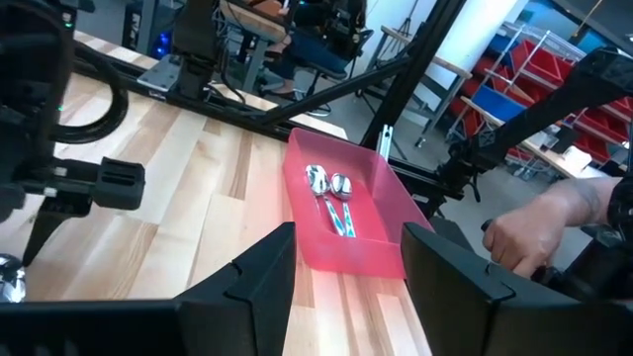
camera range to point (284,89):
8.5 feet.
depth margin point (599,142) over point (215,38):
13.7 feet.
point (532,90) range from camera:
13.9 feet.
